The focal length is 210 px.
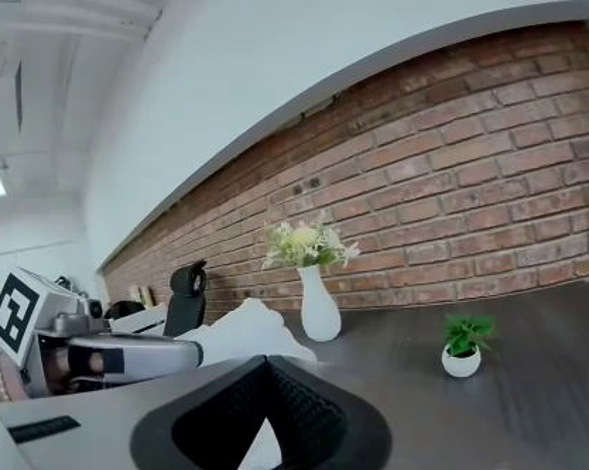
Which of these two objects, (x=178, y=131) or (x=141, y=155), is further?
(x=141, y=155)

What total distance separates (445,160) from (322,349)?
22.71 inches

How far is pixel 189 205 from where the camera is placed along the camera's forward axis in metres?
1.079

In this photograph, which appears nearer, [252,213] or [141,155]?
[252,213]

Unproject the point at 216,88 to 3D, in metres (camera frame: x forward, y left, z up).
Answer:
(0.697, 0.282, 0.567)

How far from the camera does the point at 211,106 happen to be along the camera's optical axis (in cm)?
72.3

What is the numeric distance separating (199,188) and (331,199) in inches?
27.56

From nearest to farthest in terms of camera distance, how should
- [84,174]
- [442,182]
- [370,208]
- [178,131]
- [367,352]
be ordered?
[367,352] < [442,182] < [370,208] < [178,131] < [84,174]

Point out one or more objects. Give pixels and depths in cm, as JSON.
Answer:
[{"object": "tissue", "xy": [243, 328], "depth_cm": 16.3}]

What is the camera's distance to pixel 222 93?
686 mm

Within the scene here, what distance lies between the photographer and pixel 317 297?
0.528 m

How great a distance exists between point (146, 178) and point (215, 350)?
1.309m

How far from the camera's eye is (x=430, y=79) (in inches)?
18.75

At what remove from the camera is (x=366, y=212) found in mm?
626

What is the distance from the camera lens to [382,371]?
0.339 m

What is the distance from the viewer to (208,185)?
98.1 cm

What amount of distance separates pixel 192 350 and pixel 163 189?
3.554 feet

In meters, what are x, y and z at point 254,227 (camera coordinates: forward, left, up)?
(0.859, 0.161, 0.030)
